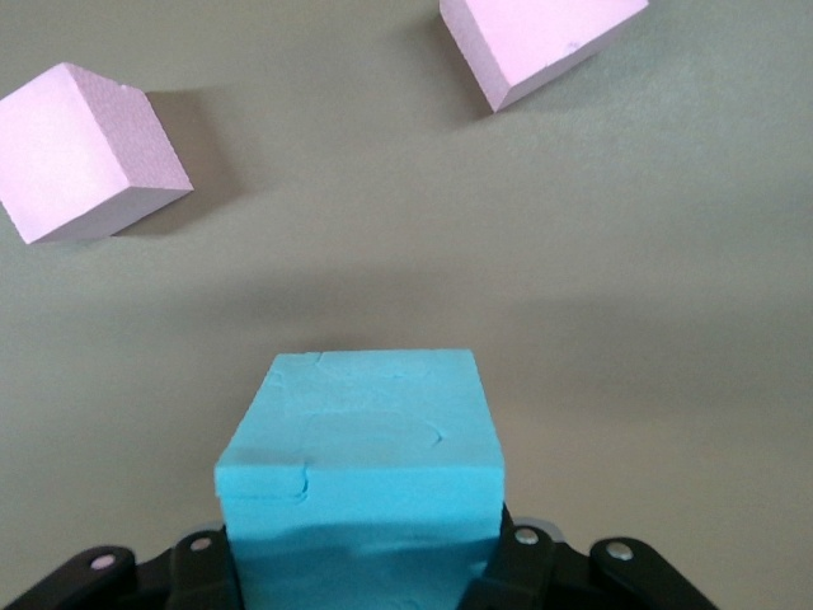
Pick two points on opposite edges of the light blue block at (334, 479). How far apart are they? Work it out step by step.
Actual span ≈ 6.1 cm
Endpoints: (216, 479), (503, 479)
Span in the image = 503 − 216 = 287 px
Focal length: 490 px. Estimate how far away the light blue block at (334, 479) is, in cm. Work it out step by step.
Distance = focal length × actual span ÷ span in the image = 490 × 6.1 ÷ 287 = 10.4 cm
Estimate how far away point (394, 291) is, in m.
0.282
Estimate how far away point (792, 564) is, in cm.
29.8
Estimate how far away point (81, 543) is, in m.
0.336
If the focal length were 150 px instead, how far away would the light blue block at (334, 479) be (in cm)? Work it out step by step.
Distance = focal length × actual span ÷ span in the image = 150 × 6.1 ÷ 287 = 3.2 cm
